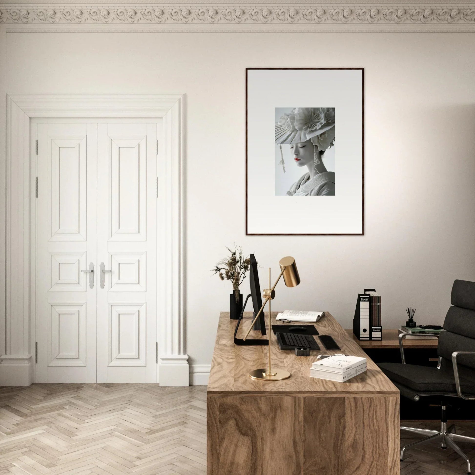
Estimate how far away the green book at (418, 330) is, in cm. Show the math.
Endpoints: (399, 329), (443, 329)
Physical size ≈ 34.4 cm
Size in pixels = 443 - 399 = 44 px
Focal length ≈ 440 px
Distance from the camera = focal length * physical size / size in pixels = 440 * 34.4 / 44 = 344.0 cm
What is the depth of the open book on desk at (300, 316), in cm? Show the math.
Endpoints: (277, 315), (321, 317)
Physical size ≈ 32.5 cm
Size in pixels = sqrt((321 - 277)^2 + (317 - 315)^2) = 44 px
Distance from the camera = focal length * physical size / size in pixels = 440 * 32.5 / 44 = 325.0 cm
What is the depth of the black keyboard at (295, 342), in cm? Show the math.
Endpoints: (277, 341), (315, 341)
Physical size ≈ 22.4 cm
Size in pixels = 315 - 277 = 38 px
Distance from the camera = focal length * physical size / size in pixels = 440 * 22.4 / 38 = 259.4 cm
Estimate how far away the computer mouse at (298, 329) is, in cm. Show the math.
Endpoints: (288, 329), (307, 329)
Physical size ≈ 12.3 cm
Size in pixels = 307 - 288 = 19 px
Distance from the camera = focal length * physical size / size in pixels = 440 * 12.3 / 19 = 284.8 cm
